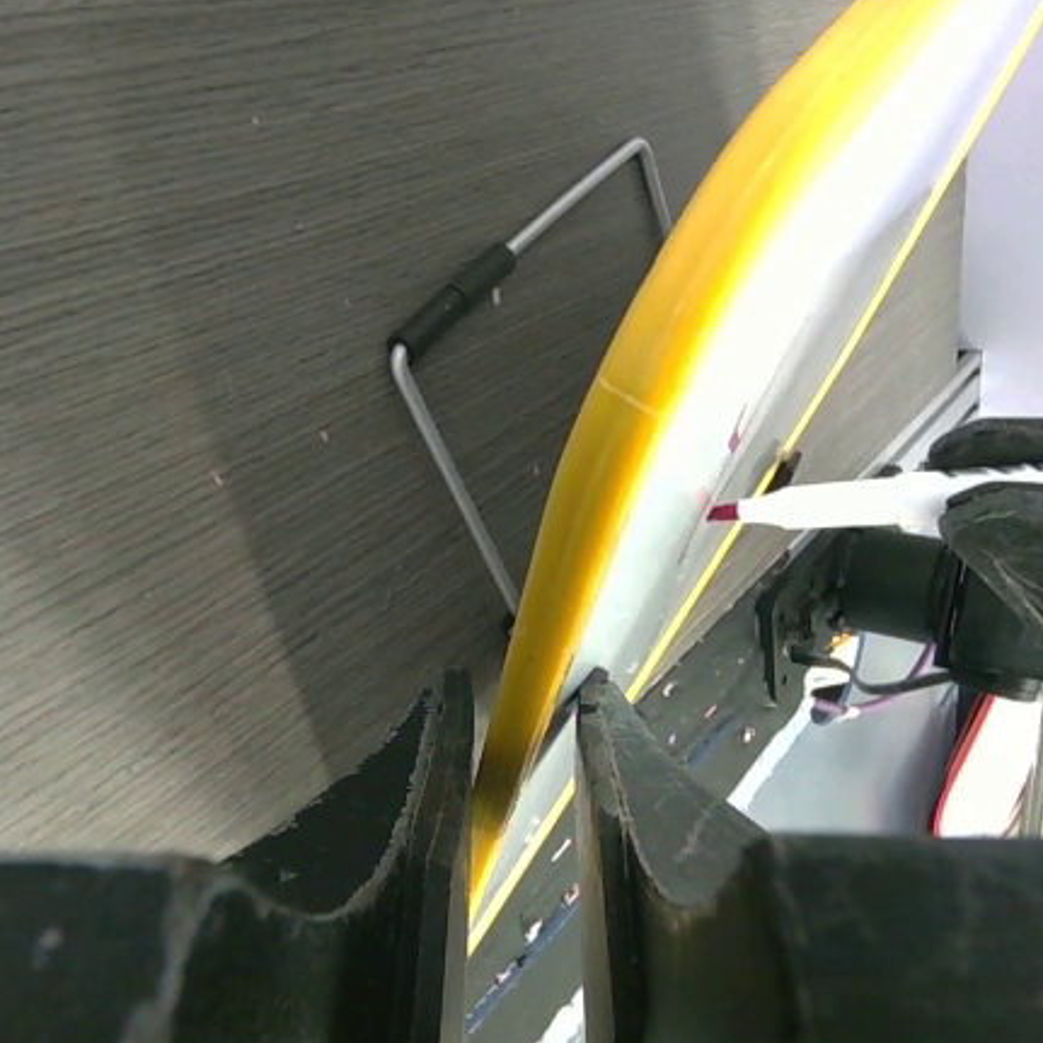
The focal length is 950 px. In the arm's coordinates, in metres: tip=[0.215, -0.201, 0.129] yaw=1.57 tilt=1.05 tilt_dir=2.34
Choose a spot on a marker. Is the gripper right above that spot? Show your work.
Marker: pixel (911, 502)
Going straight down, the gripper lands at: (129, 580)
Offset right in the image ≈ 0.068 m
Offset up in the image ≈ 0.025 m
Image right, in the arm's axes = (cos(yaw), sin(yaw)) = (cos(1.57), sin(1.57)) = (0.001, 1.000)
Image up, in the arm's axes = (-sin(yaw), cos(yaw)) = (-1.000, 0.001)
Move = offset right × image right + offset up × image up = 0.068 × (0.001, 1.000) + 0.025 × (-1.000, 0.001) = (-0.025, 0.068) m
New position = tip + move = (0.215, -0.201) + (-0.025, 0.068) = (0.190, -0.133) m
Distance to move = √((-0.025)² + 0.068²) = 0.072 m
Lined up (within 0.02 m)? 0.072 ≥ 0.02, so no
